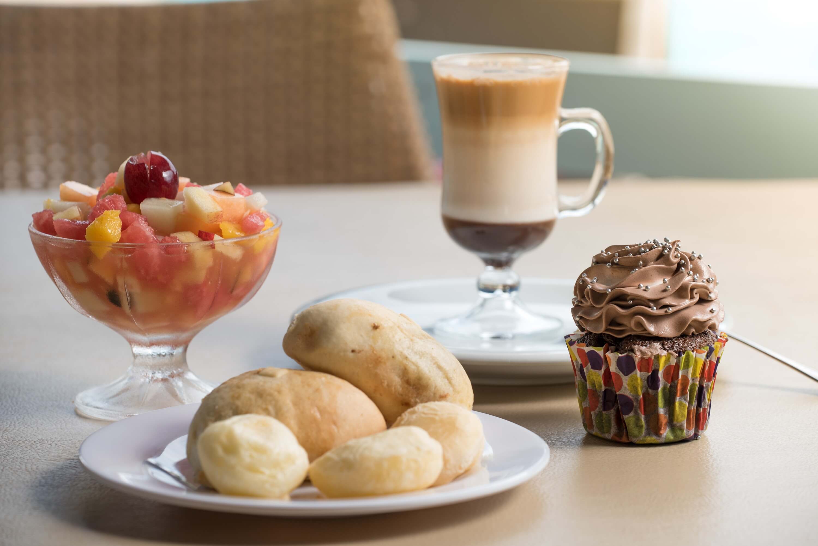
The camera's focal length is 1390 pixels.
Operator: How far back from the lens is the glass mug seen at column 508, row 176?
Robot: 73.5 centimetres.
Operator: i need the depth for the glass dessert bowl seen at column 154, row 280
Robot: 57.7 centimetres.
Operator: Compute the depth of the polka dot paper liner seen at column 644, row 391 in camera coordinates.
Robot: 56.2 centimetres.
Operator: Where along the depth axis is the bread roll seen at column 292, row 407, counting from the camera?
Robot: 49.4 centimetres.
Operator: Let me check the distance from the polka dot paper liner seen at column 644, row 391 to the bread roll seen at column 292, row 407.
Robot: 15.2 centimetres.
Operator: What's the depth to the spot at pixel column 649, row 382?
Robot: 56.2 centimetres.
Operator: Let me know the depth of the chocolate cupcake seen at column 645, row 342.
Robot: 56.3 centimetres.
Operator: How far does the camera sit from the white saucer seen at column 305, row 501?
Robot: 45.7 centimetres.
